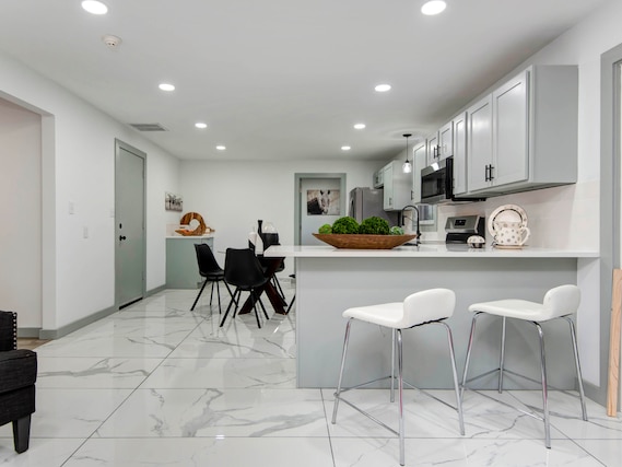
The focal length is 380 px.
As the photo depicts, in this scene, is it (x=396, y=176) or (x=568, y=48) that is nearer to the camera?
(x=568, y=48)

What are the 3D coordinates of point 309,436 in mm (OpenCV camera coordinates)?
(-4, 986, 1855)

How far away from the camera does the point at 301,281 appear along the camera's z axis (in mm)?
2382

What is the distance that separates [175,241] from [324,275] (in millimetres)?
4697

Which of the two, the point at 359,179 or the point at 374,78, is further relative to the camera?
the point at 359,179

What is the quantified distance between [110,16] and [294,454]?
2.67 meters

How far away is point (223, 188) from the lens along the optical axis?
7.25 m

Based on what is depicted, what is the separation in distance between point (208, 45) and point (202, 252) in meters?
2.65

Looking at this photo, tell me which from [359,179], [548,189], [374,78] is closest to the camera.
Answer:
[548,189]

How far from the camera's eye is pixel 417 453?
5.62 feet

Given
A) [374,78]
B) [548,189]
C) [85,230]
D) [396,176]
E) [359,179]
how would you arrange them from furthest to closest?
[359,179] > [396,176] > [85,230] > [374,78] > [548,189]

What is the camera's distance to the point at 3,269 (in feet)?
11.8

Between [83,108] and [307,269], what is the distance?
10.5ft

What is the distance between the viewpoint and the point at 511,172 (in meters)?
2.54

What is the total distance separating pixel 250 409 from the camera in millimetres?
2140

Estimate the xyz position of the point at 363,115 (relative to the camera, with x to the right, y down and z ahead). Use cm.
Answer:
(60, -135, 435)

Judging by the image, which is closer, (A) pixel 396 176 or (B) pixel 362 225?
(B) pixel 362 225

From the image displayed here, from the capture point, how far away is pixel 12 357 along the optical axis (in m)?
1.67

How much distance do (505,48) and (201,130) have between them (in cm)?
369

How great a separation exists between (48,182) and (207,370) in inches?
90.7

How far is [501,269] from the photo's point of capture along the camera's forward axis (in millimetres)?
2380

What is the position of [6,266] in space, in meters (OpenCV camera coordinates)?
(-2.83, 0.30, 3.58)

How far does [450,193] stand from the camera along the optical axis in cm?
354
